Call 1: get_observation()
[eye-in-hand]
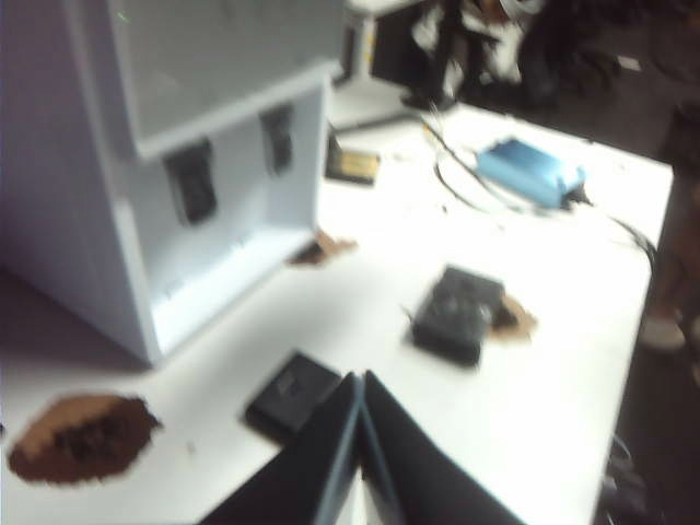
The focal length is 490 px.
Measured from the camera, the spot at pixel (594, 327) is 53.2 centimeters away.
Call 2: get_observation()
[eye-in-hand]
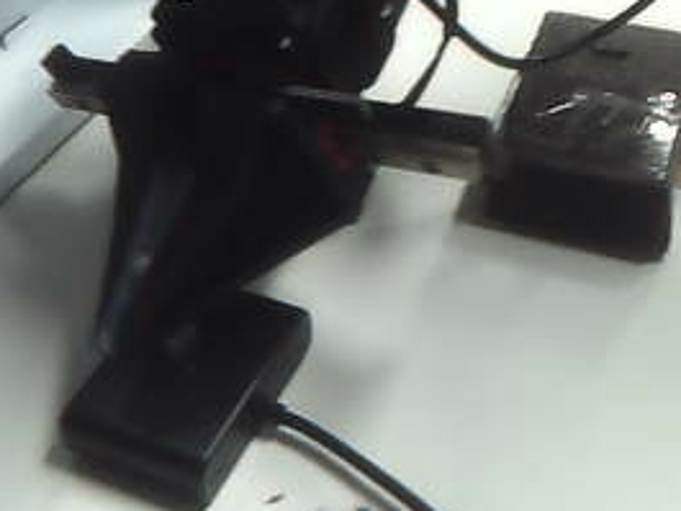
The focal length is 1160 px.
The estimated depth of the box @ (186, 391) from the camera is 34.4 centimeters.
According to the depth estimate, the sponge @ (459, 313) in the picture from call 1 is 49.0 centimeters from the camera.
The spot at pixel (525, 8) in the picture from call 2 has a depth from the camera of 53.7 centimeters.
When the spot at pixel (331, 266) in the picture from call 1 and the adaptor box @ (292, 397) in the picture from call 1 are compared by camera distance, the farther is the spot at pixel (331, 266) in the picture from call 1.
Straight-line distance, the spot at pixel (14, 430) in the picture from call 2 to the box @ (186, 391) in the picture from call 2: 6.3 centimeters.
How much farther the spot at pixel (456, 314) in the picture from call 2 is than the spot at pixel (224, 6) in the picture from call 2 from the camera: 5.7 centimeters.
